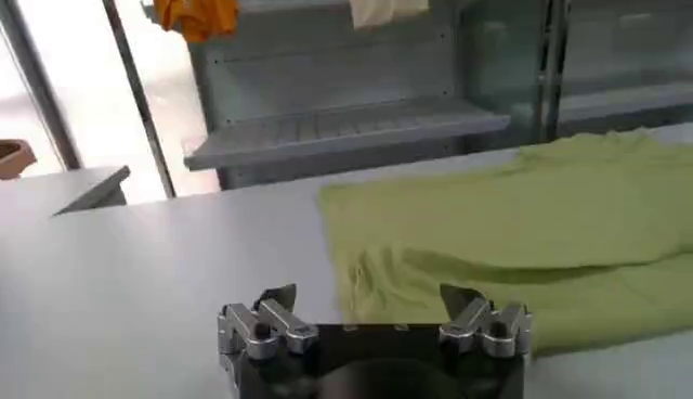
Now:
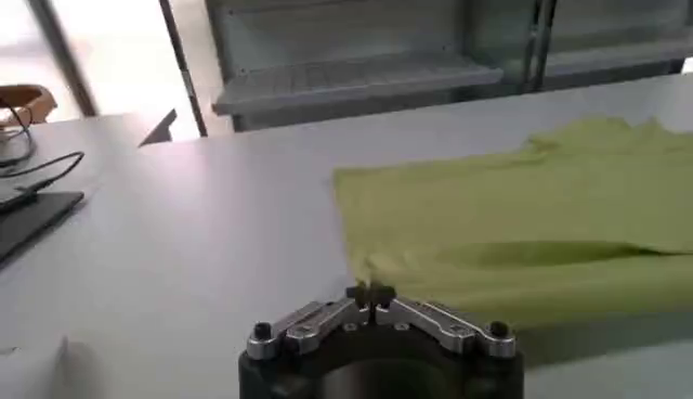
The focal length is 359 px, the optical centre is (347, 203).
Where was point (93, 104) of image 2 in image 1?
[77, 158]
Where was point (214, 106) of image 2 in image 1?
[189, 160]
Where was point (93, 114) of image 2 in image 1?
[77, 167]
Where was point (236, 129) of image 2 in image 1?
[222, 183]
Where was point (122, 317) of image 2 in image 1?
out of view
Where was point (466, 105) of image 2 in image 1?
[469, 159]
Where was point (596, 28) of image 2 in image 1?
[607, 71]
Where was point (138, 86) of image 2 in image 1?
[124, 138]
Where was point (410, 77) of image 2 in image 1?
[408, 125]
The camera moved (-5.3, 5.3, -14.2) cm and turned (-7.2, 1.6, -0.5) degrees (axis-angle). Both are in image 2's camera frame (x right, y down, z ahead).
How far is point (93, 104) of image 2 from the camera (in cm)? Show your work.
In image 1: (77, 158)
Lens distortion: small
With the camera's turn undone = (77, 158) rotated by (7.2, -1.6, 0.5) degrees = (55, 107)
Parallax in x = 55 - 93 = -38 px
Pixels from centre = 55 - 347 = -292 px
Depth = (focal length * move right - pixels from centre * move ahead) / parallax = (359 * (-5.3) - (-292) * (-14.2)) / (-38) = (-1902.7 - 4146.4) / (-38) = -6049.1 / (-38) = 159.2 cm
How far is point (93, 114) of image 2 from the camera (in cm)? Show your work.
In image 1: (77, 167)
Lens distortion: small
With the camera's turn undone = (77, 167) rotated by (7.2, -1.6, 0.5) degrees = (55, 117)
Parallax in x = 55 - 93 = -38 px
Pixels from centre = 55 - 347 = -292 px
Depth = (focal length * move right - pixels from centre * move ahead) / parallax = (359 * (-5.3) - (-292) * (-14.2)) / (-38) = (-1902.7 - 4146.4) / (-38) = -6049.1 / (-38) = 159.2 cm
